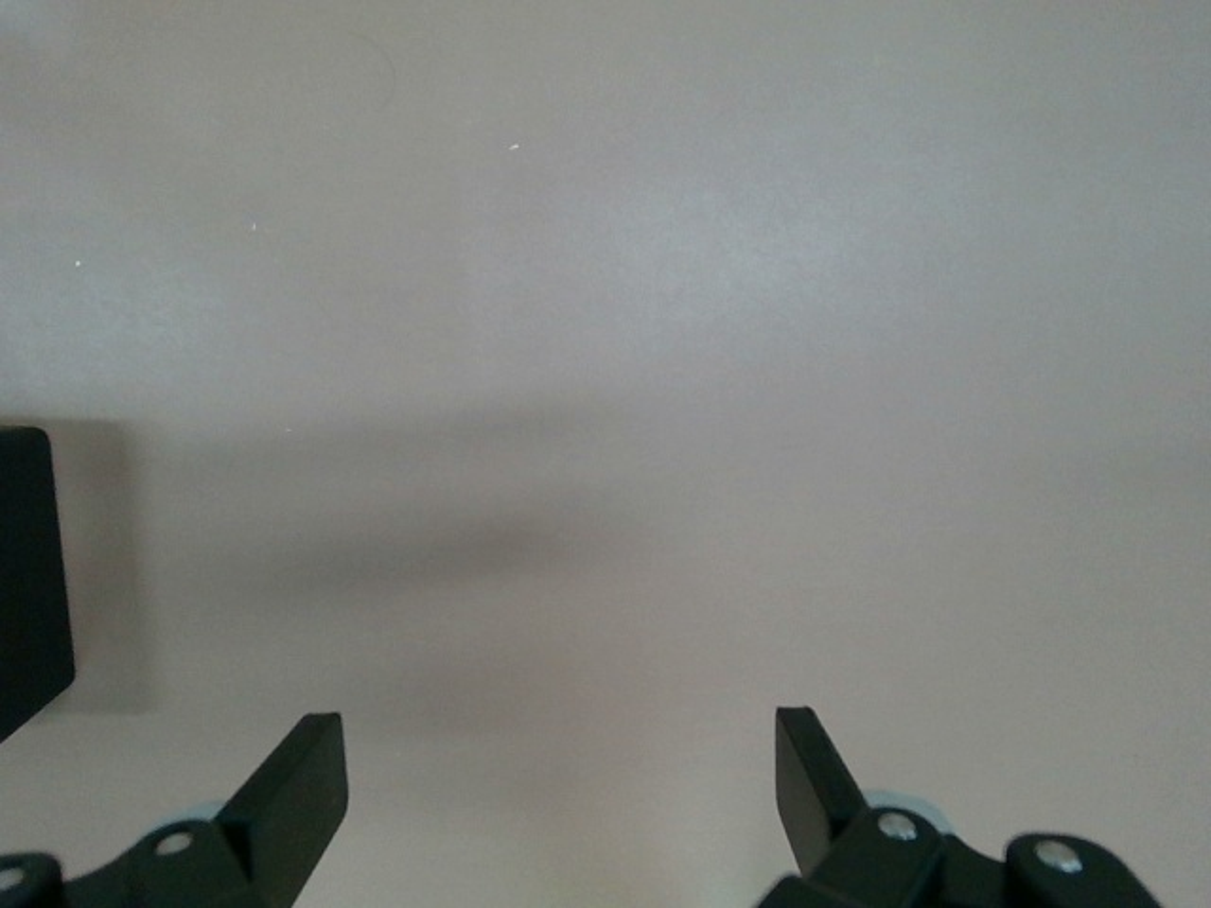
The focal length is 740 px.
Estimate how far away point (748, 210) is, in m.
0.545
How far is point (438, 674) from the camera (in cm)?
61.1
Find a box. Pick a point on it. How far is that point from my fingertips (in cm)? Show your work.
Where the fingertips would meet: pixel (562, 723), depth ≈ 16.4 cm
Box: pixel (29, 568), depth ≈ 53.7 cm
Forward = object depth − fingertip depth = 53.7 − 16.4 = 37.3 cm
Right of the fingertips ≈ -41.9 cm
Down from the fingertips ≈ 2.3 cm
Distance = √(forward² + right² + down²) = √(37.3² + (-41.9)² + 2.3²) = 56.1 cm
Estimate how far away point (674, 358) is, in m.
0.564
